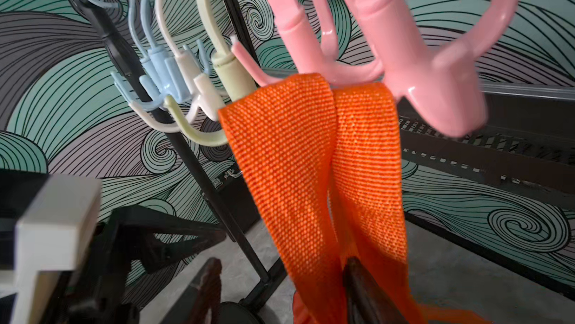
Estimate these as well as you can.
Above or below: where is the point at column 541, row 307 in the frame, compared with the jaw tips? Below.
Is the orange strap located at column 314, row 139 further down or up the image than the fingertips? Up.
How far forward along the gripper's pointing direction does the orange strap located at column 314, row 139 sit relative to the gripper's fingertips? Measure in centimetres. 1.0 centimetres.
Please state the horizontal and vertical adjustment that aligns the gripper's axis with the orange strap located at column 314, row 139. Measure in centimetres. 1.2 centimetres right, 5.0 centimetres up.
